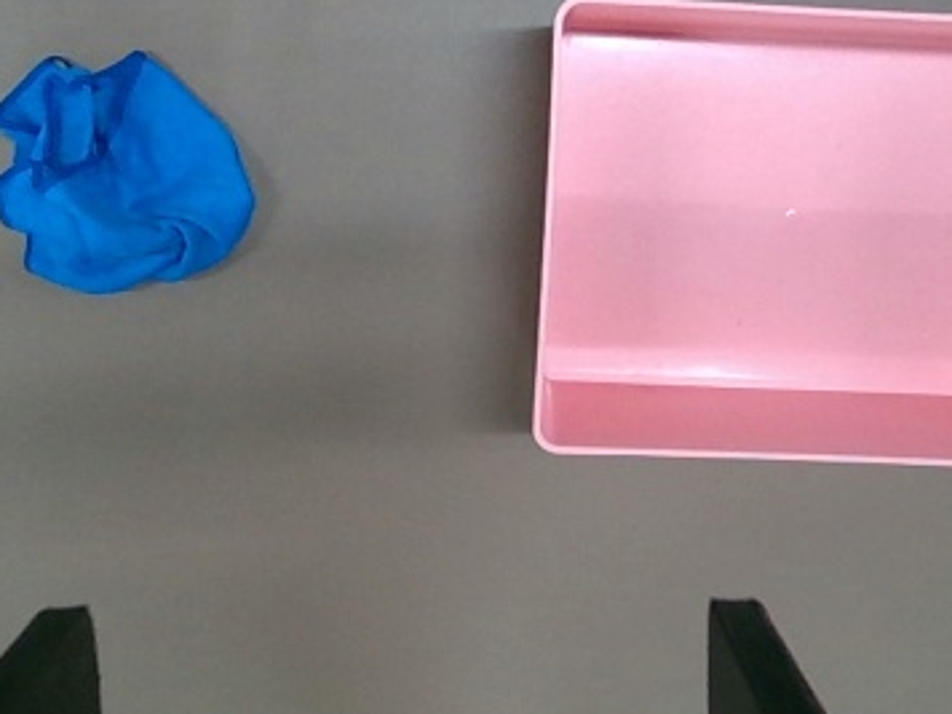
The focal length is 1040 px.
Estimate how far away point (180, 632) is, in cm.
68.6
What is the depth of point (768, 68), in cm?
61.9
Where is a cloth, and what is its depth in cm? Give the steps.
Location: (124, 188)
Opposite edges: (99, 73), (137, 283)
Size in the image = √((137 - 99)² + (283 - 73)²) = 213 px
Physical size ≈ 12.7 cm
Distance = focal length × physical size / size in the image = 1040 × 12.7 / 213 = 62.0 cm
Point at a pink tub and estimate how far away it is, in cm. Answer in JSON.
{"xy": [849, 233], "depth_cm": 63.6}
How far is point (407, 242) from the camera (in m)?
0.641
